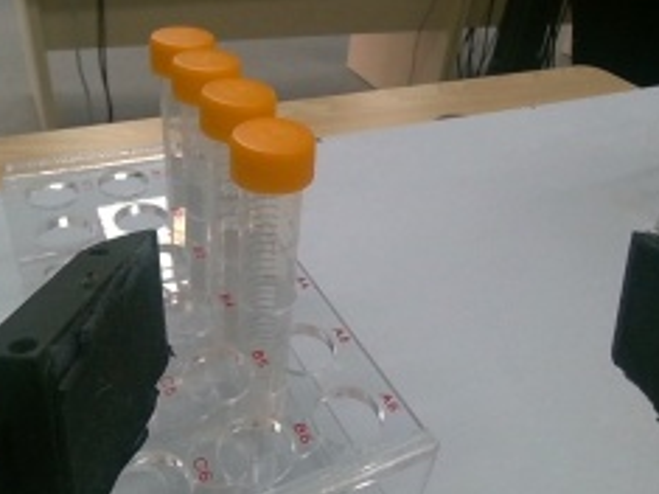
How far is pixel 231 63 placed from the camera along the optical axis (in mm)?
179

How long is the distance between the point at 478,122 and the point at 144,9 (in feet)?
3.823

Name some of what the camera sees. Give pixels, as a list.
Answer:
- clear rack [295, 456]

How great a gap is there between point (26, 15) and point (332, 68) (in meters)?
1.248

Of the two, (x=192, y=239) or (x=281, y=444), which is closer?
(x=281, y=444)

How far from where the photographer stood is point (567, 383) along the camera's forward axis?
258mm

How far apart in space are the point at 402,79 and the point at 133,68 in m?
0.942

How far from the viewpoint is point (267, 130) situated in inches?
5.81

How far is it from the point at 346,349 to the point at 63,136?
33.3cm

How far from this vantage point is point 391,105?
51.9 cm

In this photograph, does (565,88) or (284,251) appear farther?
(565,88)

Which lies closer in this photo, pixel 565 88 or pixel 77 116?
pixel 565 88

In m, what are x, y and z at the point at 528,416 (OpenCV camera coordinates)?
(0.079, 0.068, 0.241)

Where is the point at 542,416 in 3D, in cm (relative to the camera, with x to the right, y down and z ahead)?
(8.5, 6.8, 24.2)

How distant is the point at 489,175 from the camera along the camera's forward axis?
0.396 metres

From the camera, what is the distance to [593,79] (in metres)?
0.624

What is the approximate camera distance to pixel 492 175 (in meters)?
0.397

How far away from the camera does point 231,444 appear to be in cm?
13.8
